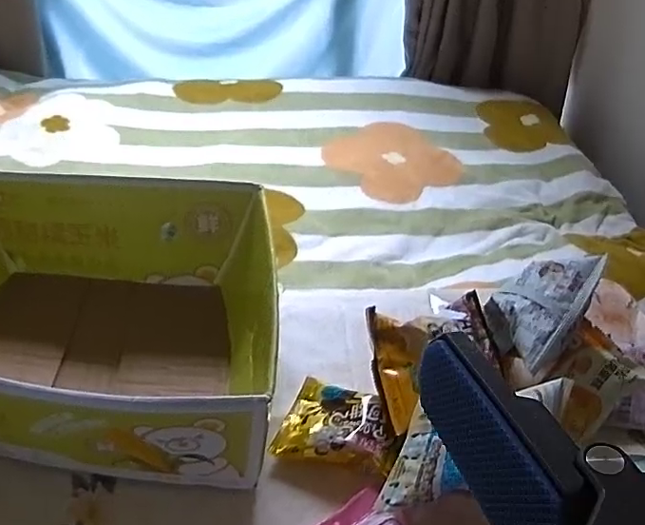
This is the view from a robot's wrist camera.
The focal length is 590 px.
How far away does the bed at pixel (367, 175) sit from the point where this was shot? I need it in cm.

~115.8 centimeters

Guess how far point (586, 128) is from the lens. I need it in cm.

~150.6 centimeters

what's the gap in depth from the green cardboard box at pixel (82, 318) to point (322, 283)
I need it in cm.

~37.2 centimeters

